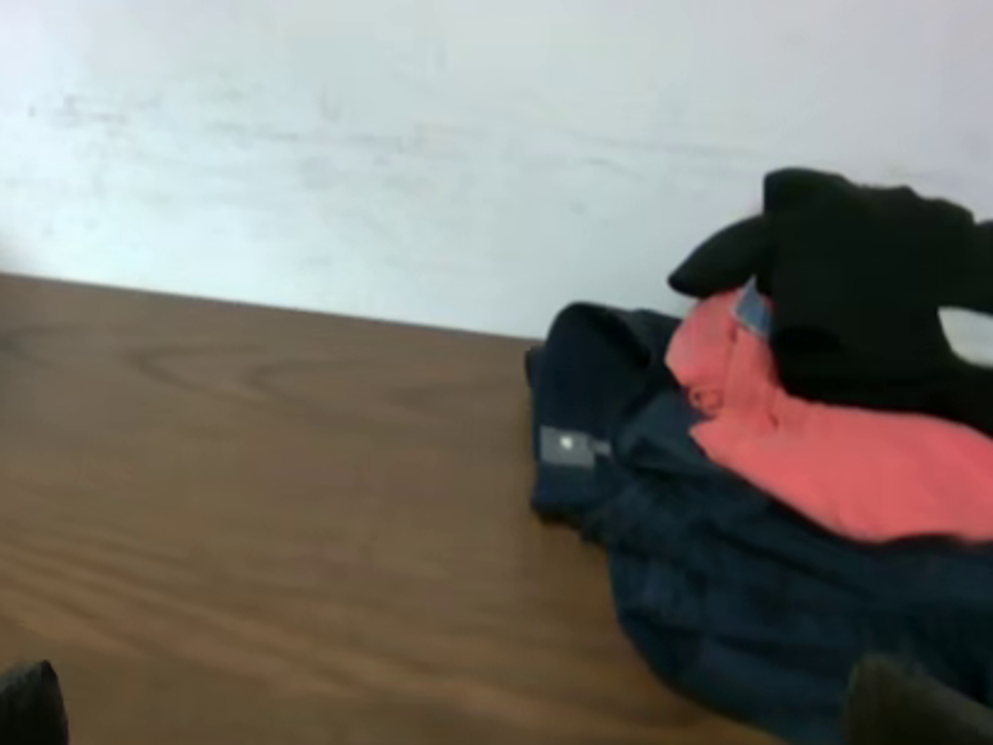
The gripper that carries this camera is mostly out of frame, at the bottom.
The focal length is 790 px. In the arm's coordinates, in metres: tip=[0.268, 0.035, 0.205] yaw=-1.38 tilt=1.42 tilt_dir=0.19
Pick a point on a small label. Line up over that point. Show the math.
Small label: pixel (563, 449)
Going straight down, the gripper lands: below the picture
Offset right in the picture ≈ 0.064 m
Offset up in the picture ≈ 0.296 m
Picture right, in the arm's axes = (cos(yaw), sin(yaw)) = (cos(-1.38), sin(-1.38)) = (0.190, -0.982)
Picture up, in the arm's axes = (-sin(yaw), cos(yaw)) = (0.982, 0.190)
Move = offset right × picture right + offset up × picture up = 0.064 × (0.190, -0.982) + 0.296 × (0.982, 0.190) = (0.303, -0.007) m
Target = tip + move = (0.268, 0.035) + (0.303, -0.007) = (0.571, 0.028) m
Length of the move = √(0.303² + (-0.007)²) = 0.303 m
Lined up before moving (within 0.02 m)? 0.303 ≥ 0.02, so no
